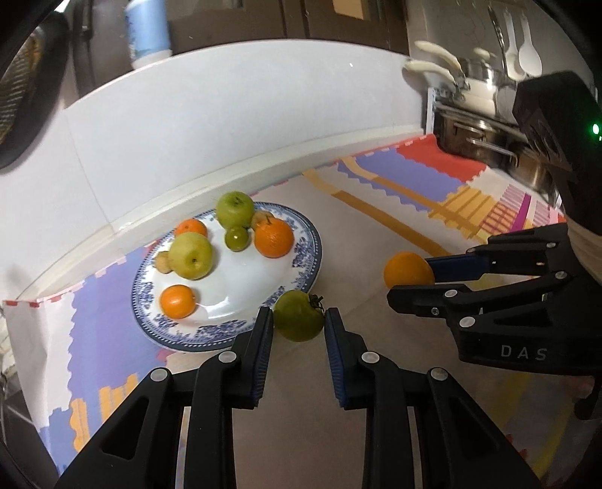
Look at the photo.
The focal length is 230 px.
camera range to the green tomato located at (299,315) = 11 cm
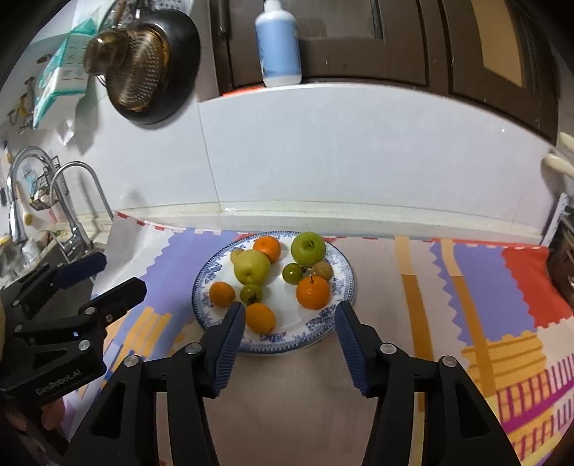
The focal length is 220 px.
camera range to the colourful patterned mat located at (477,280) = 25 cm
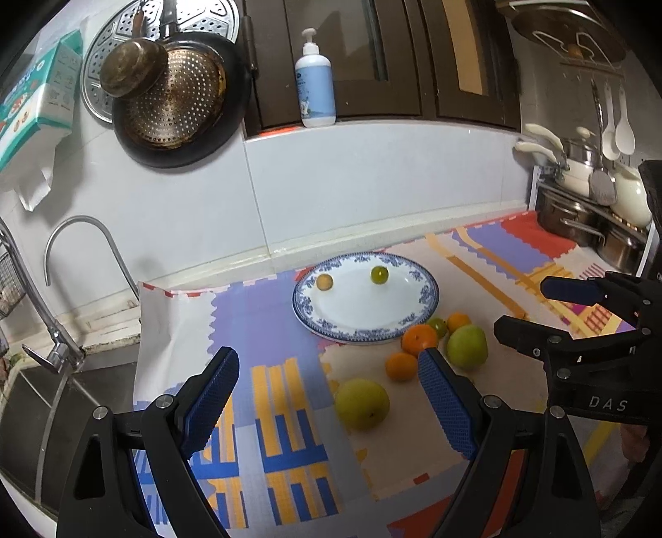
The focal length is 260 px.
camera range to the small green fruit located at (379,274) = 39 cm
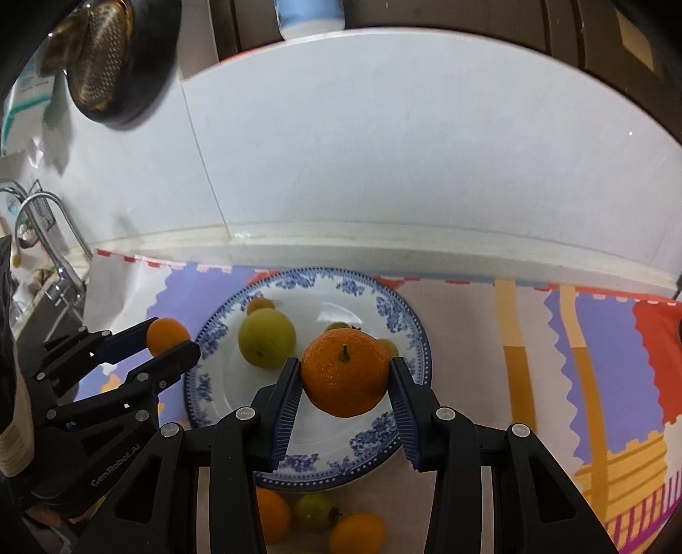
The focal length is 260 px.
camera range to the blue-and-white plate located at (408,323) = 22 cm
